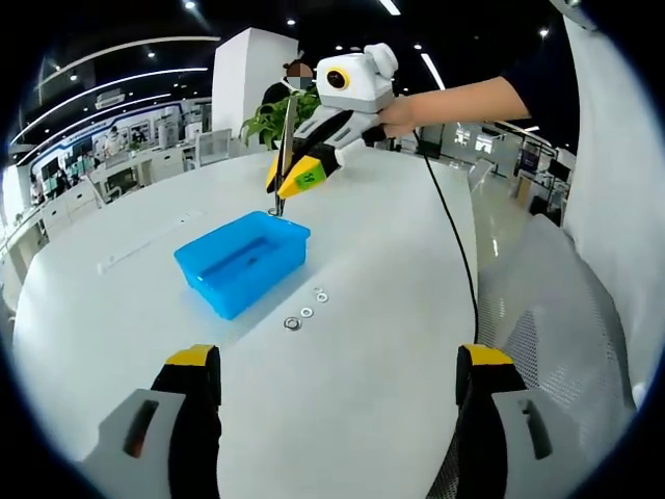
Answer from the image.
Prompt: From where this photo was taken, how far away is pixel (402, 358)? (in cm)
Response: 20.4 cm from the camera.

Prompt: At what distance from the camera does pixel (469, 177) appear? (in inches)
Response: Approximately 45.4 in.

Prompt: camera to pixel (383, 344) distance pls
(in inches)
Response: Around 8.6 in.

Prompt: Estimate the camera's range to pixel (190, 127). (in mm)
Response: Pixel (190, 127) sits about 2426 mm away.

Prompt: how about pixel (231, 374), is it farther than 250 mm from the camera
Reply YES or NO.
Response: NO

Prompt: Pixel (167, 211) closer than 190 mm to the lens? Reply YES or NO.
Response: NO

